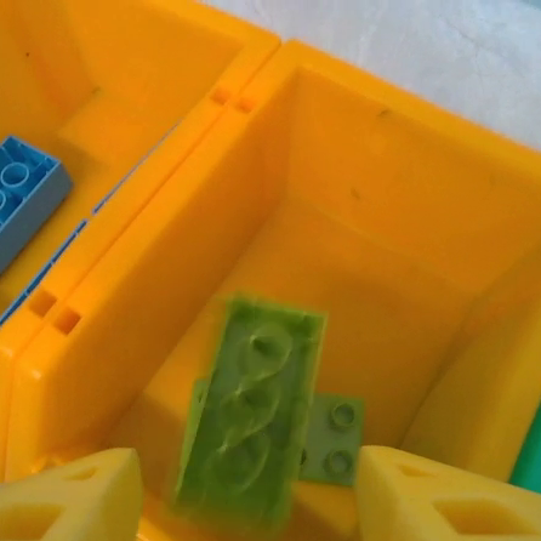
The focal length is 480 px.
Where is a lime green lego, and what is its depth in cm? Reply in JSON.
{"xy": [335, 427], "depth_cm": 17.5}
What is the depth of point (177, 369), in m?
0.202
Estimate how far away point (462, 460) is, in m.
0.121
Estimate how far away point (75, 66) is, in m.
0.238
